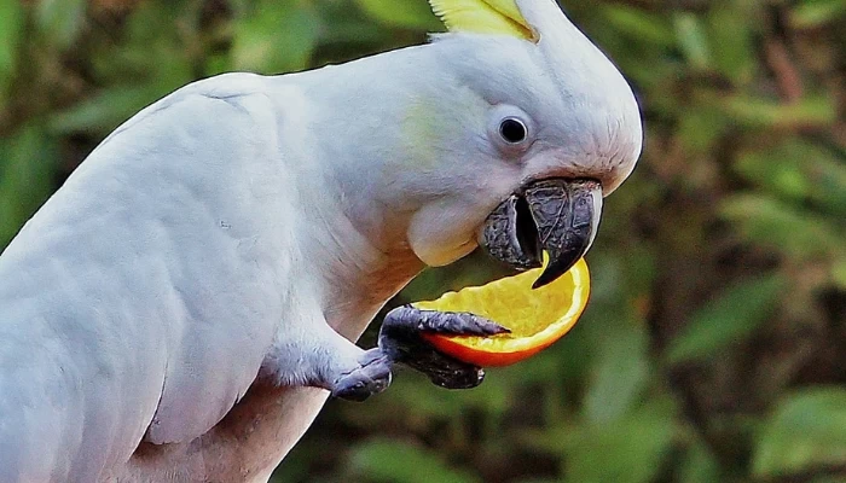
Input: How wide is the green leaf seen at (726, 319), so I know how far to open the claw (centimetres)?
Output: 2.8 centimetres
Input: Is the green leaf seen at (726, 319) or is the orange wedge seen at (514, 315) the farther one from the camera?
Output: the green leaf
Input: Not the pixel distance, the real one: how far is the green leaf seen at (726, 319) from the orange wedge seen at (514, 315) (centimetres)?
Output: 41.9 centimetres
